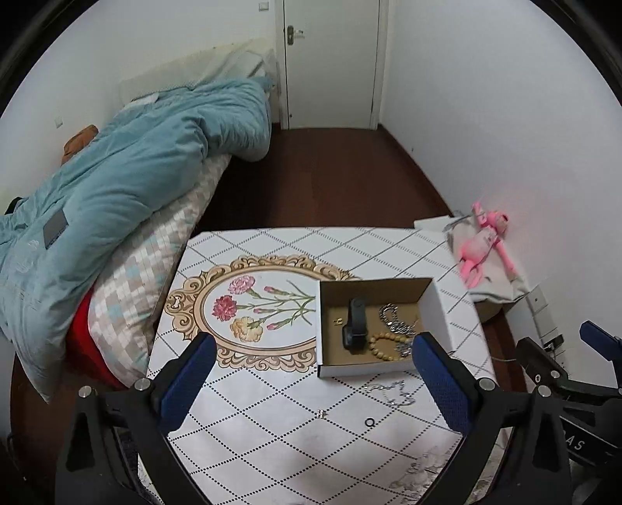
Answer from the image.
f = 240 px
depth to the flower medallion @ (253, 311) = 366 mm
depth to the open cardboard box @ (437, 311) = 302 mm
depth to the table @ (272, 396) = 284 mm
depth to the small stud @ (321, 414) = 269 mm
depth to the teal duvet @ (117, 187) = 348 mm
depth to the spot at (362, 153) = 1624 mm
